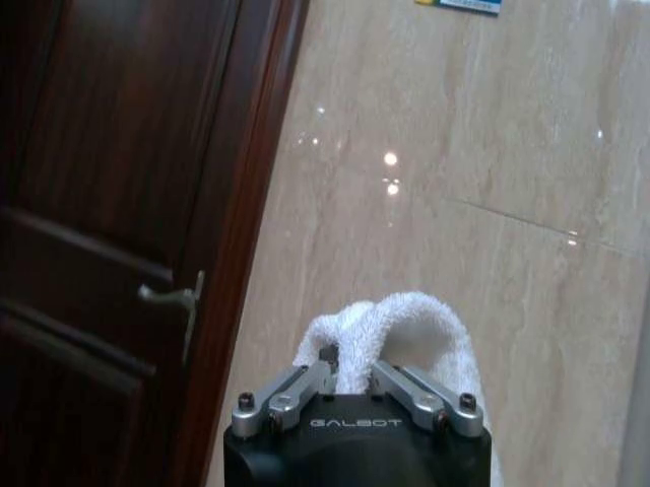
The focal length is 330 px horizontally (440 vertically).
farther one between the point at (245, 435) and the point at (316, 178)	The point at (316, 178)
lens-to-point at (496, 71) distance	467mm
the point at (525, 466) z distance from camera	412mm
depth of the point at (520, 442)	416mm
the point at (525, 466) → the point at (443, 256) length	221mm
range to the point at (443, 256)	456mm
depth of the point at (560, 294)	426mm
